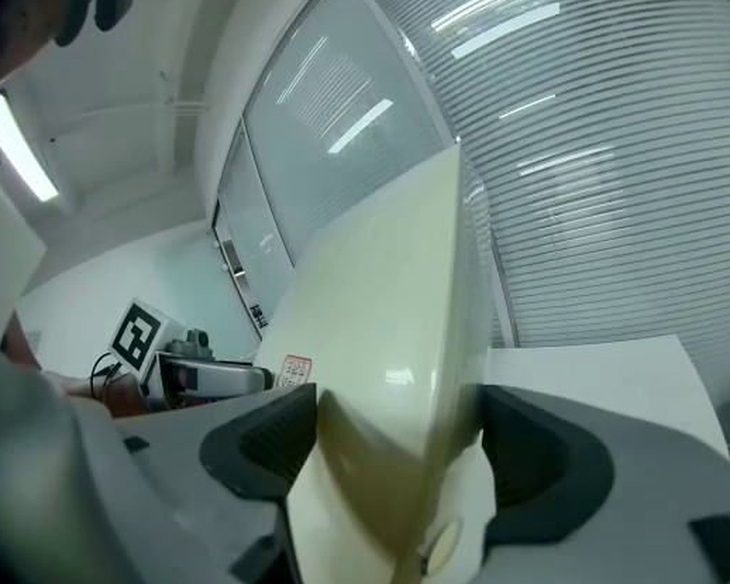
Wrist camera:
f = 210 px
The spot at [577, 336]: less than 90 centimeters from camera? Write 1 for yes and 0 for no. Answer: 1
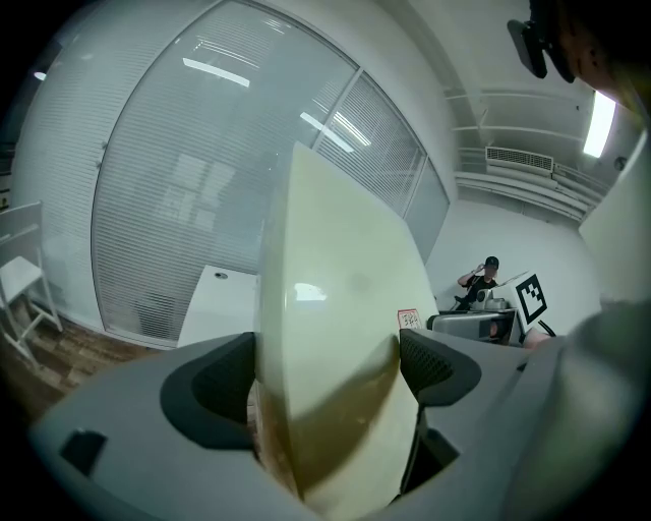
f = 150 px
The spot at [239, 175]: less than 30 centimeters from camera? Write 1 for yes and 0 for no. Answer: 0
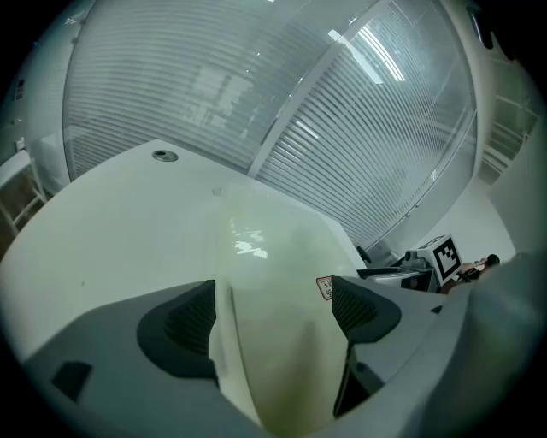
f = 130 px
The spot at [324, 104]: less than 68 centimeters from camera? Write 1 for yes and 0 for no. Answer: 1
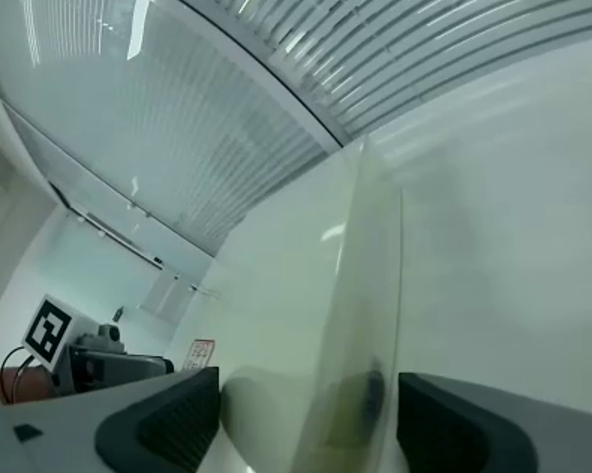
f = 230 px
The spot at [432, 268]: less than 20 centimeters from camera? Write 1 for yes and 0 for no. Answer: 1
